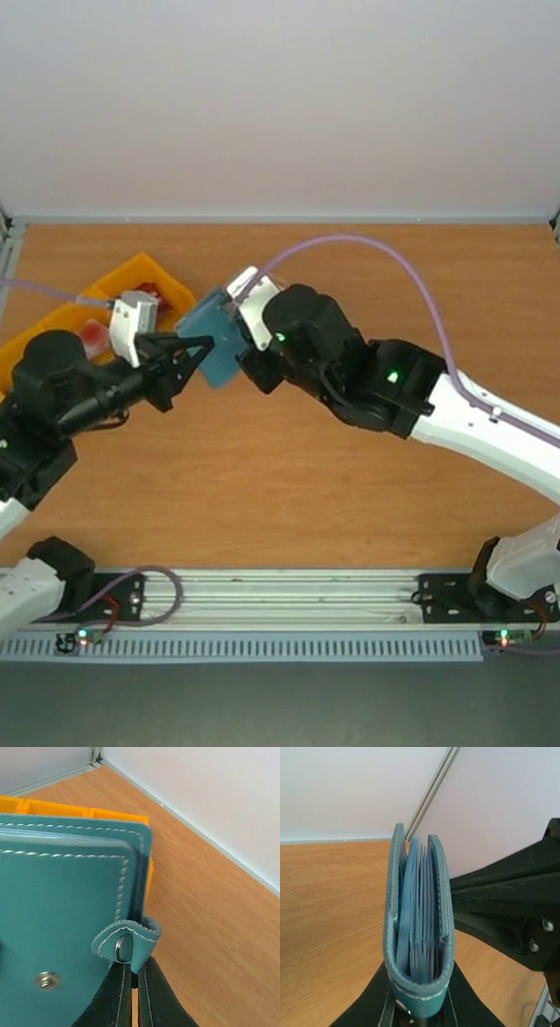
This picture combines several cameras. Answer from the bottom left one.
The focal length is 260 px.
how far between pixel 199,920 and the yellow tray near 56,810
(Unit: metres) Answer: 0.35 m
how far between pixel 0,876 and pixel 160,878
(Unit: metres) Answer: 0.47 m
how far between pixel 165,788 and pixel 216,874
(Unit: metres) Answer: 0.27 m
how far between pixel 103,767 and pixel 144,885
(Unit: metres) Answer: 0.72 m
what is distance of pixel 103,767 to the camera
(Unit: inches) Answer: 28 in
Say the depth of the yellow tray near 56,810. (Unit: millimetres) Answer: 484 mm
